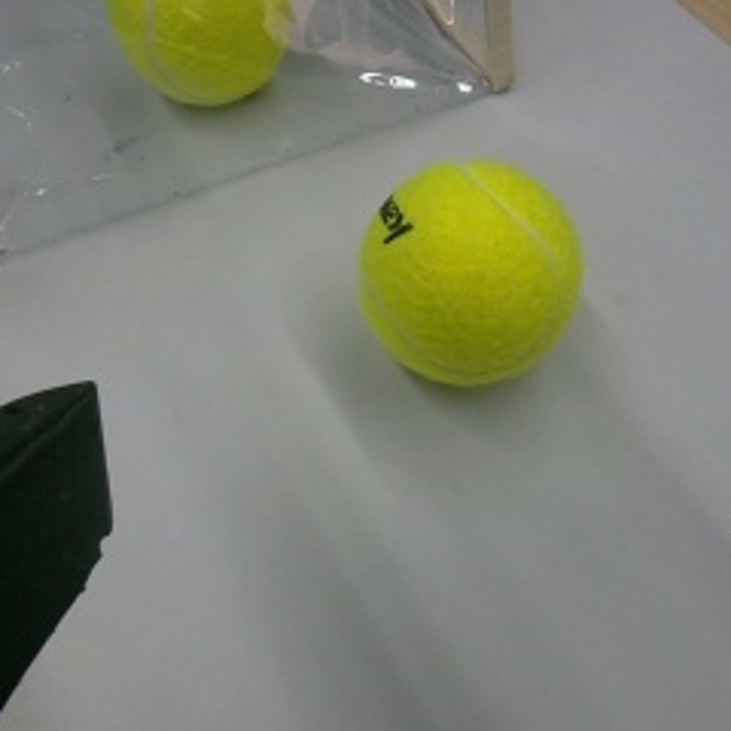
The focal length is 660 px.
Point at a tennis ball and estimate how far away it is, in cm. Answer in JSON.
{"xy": [473, 257], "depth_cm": 16.9}
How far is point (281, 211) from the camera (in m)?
0.249
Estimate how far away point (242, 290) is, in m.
0.232
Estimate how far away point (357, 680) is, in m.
0.176
